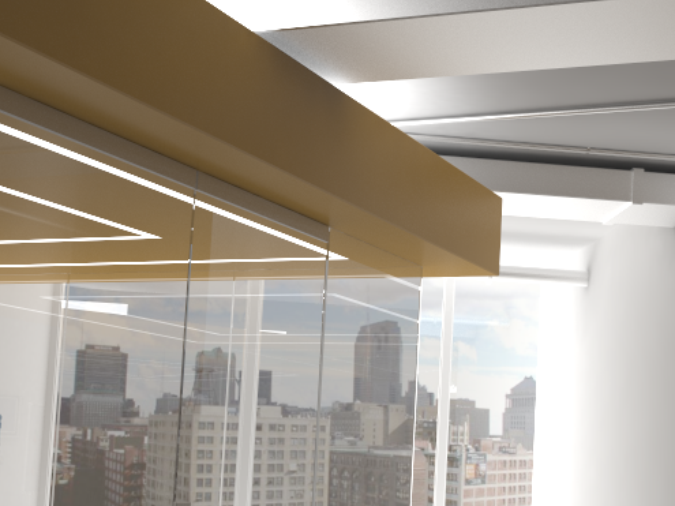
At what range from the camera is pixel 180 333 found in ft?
23.3

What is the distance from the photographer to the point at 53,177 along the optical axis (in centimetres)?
618

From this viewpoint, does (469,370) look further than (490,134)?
Yes

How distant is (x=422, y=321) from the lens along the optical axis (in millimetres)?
17787

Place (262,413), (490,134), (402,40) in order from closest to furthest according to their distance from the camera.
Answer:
(402,40), (262,413), (490,134)

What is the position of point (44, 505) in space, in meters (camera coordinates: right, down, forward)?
(-1.45, 1.25, 6.01)

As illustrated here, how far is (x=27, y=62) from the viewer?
5488 mm

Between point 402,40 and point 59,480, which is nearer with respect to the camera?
point 59,480

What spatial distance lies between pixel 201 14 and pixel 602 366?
915cm

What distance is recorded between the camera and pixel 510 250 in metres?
16.2

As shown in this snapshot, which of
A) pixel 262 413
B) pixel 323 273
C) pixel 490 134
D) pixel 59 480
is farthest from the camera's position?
pixel 490 134

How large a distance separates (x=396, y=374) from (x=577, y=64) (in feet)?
11.3

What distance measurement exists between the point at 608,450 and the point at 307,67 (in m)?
7.72

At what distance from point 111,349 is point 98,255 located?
1.66 ft

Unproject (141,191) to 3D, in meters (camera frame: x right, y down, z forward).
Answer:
(-1.08, -0.33, 6.82)

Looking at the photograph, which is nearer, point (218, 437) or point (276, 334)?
point (218, 437)

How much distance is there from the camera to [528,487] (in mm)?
17473

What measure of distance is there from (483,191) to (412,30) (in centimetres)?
353

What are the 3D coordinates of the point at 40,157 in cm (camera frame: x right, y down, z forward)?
(-145, -46, 610)

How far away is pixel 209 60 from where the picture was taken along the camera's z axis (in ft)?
21.5

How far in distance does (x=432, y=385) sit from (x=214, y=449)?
34.5 ft

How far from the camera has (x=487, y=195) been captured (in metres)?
10.4

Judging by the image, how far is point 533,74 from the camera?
896cm
